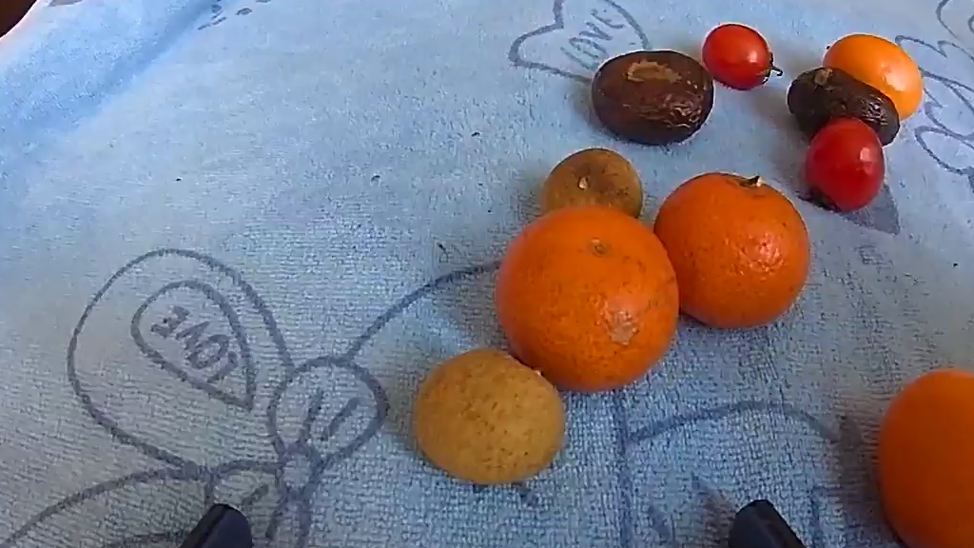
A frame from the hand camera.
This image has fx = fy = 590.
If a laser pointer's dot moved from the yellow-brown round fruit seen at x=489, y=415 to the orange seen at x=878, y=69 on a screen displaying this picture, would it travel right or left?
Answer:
Right.
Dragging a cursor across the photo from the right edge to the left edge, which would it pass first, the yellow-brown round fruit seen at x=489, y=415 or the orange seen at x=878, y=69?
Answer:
The orange.
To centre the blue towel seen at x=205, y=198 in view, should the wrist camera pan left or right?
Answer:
Left.
